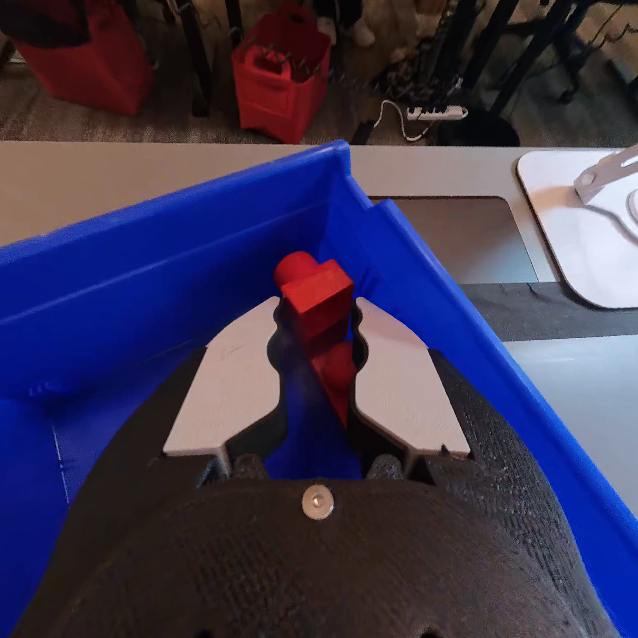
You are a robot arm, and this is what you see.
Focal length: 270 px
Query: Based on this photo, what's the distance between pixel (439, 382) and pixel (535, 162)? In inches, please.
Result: around 11.9 in
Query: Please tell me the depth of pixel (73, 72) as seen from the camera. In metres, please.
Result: around 1.131 m
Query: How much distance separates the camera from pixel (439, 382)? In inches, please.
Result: around 3.2 in
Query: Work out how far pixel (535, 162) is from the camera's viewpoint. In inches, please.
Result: around 10.2 in
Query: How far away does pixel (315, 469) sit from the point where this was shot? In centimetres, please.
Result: around 16.1 cm
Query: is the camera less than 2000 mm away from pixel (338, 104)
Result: yes
